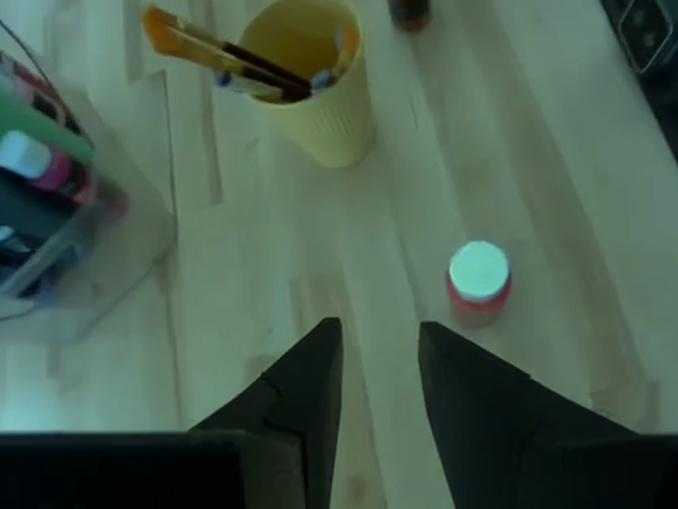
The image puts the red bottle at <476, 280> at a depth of 21.3 cm.
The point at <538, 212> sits 31.0 cm from the camera.
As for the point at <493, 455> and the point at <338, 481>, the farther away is the point at <338, 481>.
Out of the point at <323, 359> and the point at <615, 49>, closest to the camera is the point at <323, 359>.
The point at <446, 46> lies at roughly 36.3 cm from the camera.
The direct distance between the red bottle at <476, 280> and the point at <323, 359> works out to 14.7 cm.
